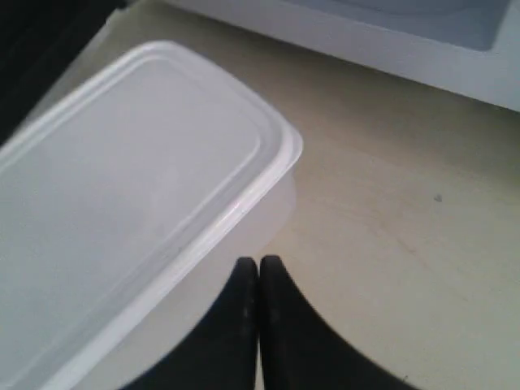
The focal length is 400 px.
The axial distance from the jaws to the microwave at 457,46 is 11.6 cm.
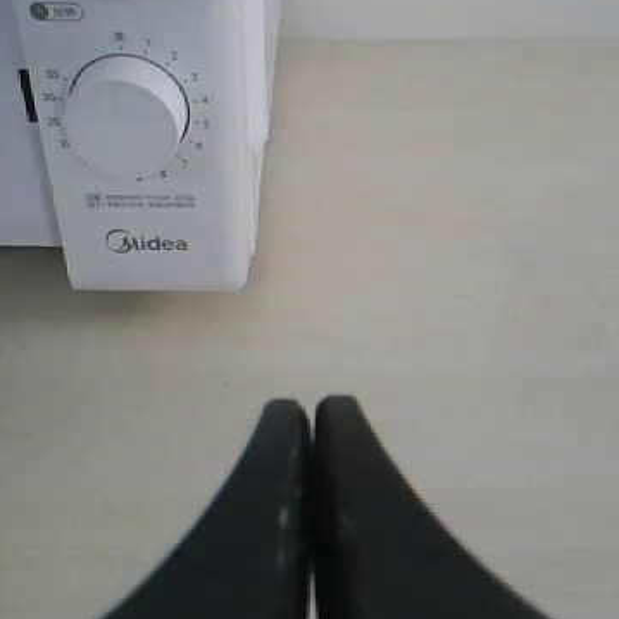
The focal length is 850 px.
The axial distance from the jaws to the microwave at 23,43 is 22.0 cm.
